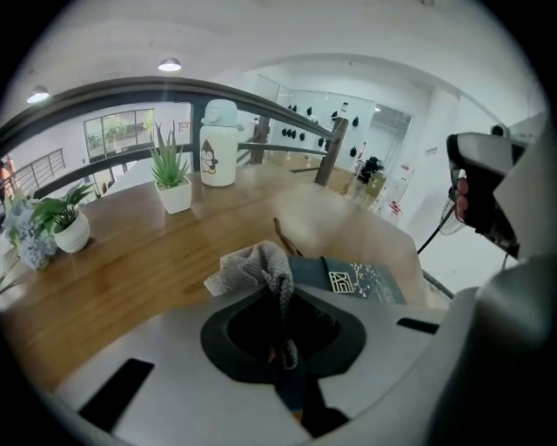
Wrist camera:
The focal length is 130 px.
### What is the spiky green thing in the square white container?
It is a potted succulent-like plant with pointed leaves.

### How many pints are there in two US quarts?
There are four pints in two US quarts.

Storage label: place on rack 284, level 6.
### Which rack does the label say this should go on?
The label says it should go on rack 284.

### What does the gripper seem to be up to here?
It seems to be handling a grey cloth at the wooden table.

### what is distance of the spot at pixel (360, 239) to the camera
~229 mm

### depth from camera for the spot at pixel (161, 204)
~187 mm

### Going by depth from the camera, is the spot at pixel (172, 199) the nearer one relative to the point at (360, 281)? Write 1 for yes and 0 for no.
0

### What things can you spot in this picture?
Potted plants, flowers, a bottle, a grey cloth, a dark patterned item, a wooden table, railings

